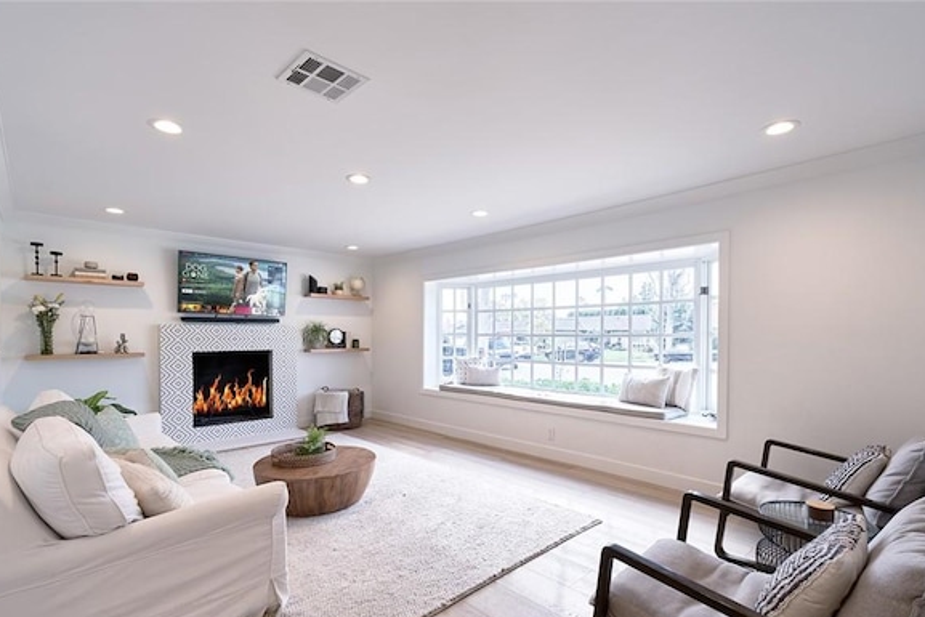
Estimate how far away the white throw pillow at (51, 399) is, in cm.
293.6
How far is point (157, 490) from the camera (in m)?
1.779
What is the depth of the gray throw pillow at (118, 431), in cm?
269.5
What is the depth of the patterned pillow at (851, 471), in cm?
216.2
